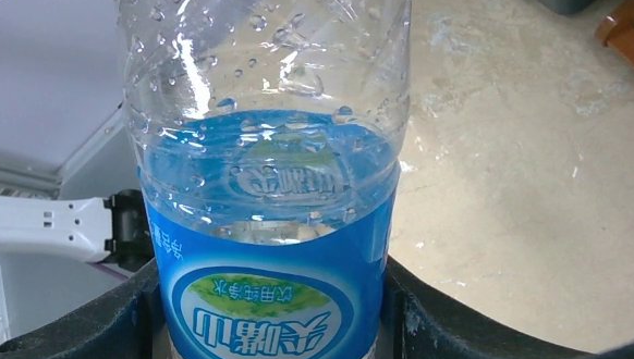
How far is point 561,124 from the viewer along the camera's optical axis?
0.446 meters

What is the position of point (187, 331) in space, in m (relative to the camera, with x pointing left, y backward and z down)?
(0.026, -0.093, 0.031)

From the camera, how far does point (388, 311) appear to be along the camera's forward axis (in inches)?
4.21

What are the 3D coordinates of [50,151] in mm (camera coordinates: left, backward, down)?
(474, -800, -50)

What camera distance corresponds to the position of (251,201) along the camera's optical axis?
0.081 m

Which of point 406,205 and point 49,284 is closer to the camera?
point 406,205

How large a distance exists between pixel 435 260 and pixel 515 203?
9.2 centimetres

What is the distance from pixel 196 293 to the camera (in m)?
0.088

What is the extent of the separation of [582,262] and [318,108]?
40.9 centimetres

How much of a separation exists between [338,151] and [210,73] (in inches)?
1.01

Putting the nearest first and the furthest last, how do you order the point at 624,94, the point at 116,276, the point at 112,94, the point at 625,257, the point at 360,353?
1. the point at 360,353
2. the point at 625,257
3. the point at 624,94
4. the point at 116,276
5. the point at 112,94

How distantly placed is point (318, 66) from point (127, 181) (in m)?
0.715

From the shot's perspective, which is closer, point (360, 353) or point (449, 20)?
point (360, 353)

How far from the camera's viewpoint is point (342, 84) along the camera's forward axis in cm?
8.5

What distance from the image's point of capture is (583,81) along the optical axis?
44.5 cm

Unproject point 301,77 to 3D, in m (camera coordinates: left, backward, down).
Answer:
(0.003, -0.082, -0.017)

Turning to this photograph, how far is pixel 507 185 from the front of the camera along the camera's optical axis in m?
0.457

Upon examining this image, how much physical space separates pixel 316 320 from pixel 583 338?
39.5 cm

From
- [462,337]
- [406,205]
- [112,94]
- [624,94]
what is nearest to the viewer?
[462,337]

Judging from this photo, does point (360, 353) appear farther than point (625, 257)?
No

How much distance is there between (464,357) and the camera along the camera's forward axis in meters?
0.066

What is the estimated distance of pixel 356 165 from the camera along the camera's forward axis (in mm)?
86

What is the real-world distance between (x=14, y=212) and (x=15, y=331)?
1.644 ft
